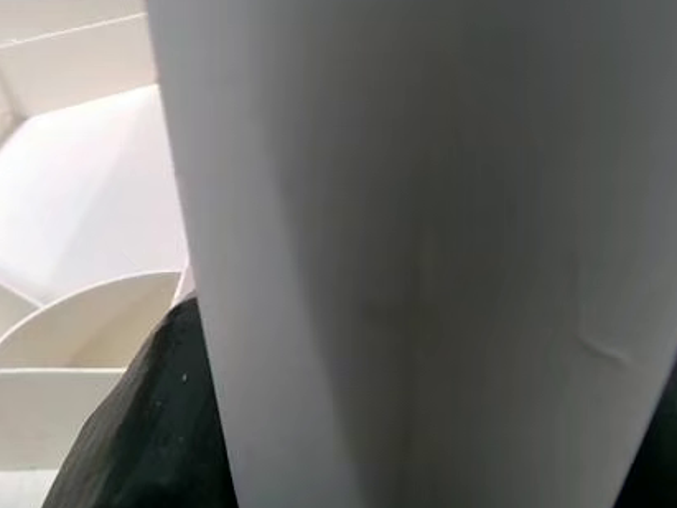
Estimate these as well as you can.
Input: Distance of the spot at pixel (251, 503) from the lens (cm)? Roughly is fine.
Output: 6 cm
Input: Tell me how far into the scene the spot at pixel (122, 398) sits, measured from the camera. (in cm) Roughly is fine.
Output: 6 cm
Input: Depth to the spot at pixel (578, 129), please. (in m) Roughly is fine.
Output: 0.05 m
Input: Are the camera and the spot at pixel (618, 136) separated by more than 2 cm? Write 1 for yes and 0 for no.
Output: 1
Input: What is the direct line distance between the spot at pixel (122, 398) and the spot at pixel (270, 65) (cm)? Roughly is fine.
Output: 3 cm
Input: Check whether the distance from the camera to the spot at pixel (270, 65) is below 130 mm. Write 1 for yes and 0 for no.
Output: 1
